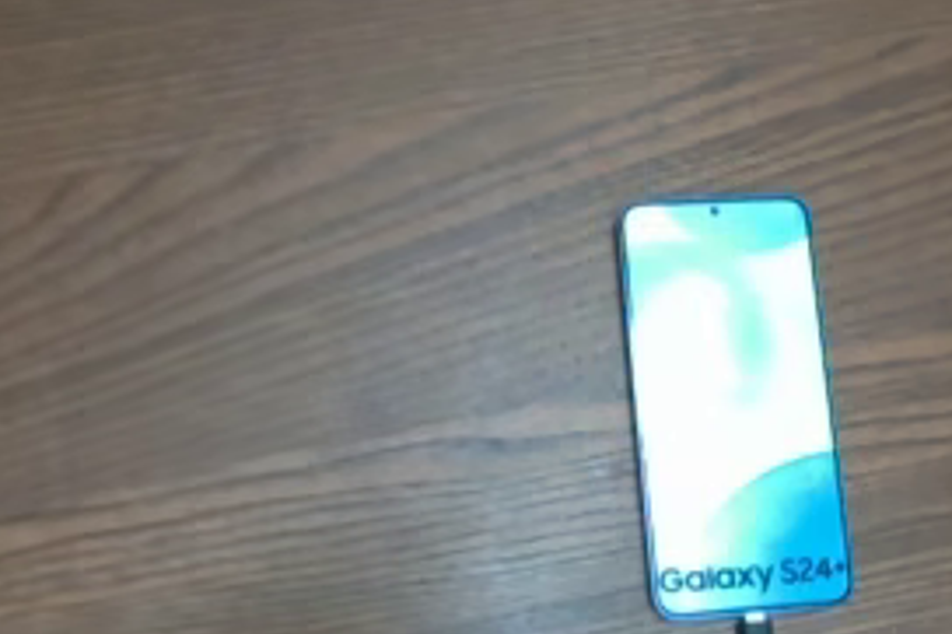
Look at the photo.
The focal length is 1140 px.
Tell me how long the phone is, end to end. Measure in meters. Looks like 0.158 metres.
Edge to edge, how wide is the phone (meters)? I'd estimate 0.075 metres.
